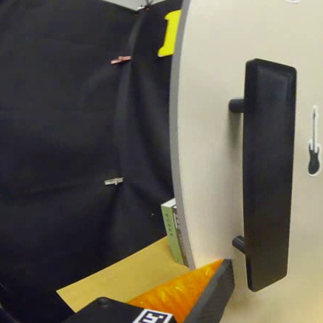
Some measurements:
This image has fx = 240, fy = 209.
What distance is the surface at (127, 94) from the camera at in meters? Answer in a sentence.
The depth is 1.164 m.

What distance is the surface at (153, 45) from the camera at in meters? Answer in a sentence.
The depth is 1.053 m.

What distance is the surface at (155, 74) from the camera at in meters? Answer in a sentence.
The depth is 1.061 m.

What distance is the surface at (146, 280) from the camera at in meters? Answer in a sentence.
The depth is 0.685 m.

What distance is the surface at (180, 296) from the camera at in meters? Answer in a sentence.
The depth is 0.105 m.

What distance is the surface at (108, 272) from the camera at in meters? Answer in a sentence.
The depth is 0.753 m.

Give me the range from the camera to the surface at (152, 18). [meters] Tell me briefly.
Estimated at 1.052 m.

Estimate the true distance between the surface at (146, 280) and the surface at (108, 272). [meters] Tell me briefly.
Looks like 0.160 m.

